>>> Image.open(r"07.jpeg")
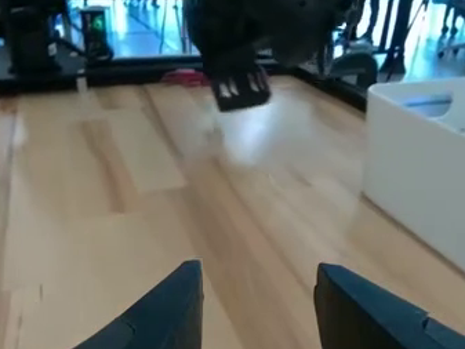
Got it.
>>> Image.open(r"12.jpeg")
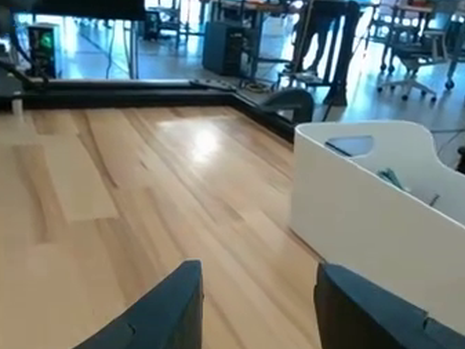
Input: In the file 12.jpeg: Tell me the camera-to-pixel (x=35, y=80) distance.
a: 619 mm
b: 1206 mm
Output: a: 619 mm
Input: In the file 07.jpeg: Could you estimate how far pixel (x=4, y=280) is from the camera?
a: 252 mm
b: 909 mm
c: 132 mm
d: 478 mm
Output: a: 252 mm
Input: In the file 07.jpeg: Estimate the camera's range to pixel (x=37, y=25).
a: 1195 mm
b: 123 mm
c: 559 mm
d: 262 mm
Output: c: 559 mm
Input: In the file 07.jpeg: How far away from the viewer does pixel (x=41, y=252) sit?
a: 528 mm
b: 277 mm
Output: b: 277 mm
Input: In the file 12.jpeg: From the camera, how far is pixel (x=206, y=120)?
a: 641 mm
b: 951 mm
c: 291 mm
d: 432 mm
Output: a: 641 mm
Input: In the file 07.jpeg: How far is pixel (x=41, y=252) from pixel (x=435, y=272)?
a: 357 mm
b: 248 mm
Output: b: 248 mm
